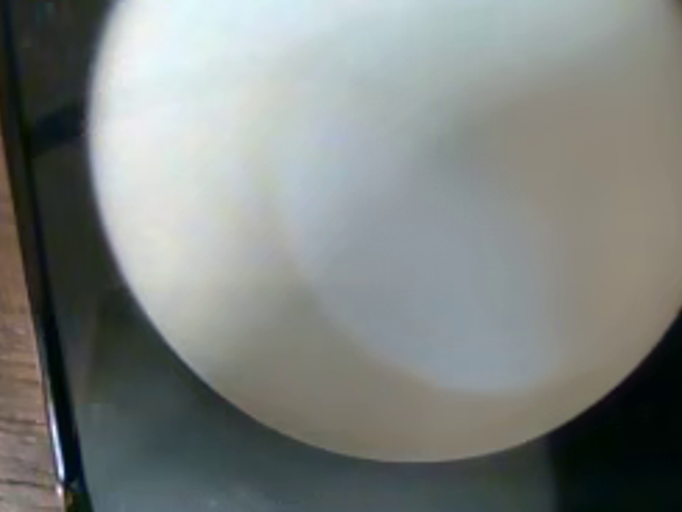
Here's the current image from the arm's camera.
pixel (199, 148) depth (from camera): 83 millimetres
pixel (649, 160) range from camera: 77 millimetres
3D dist pixel (663, 410) to pixel (146, 410): 49 millimetres
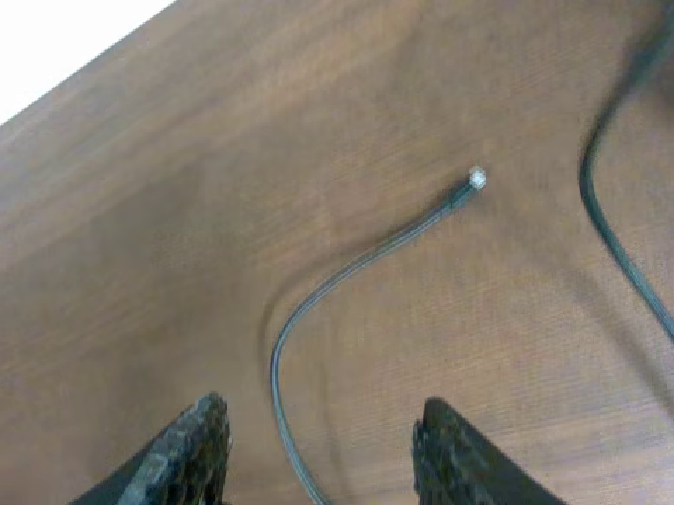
pixel (164, 140) depth (from camera): 365 millimetres
pixel (541, 429) range from camera: 234 millimetres
3D dist pixel (509, 275) to pixel (409, 307): 58 millimetres
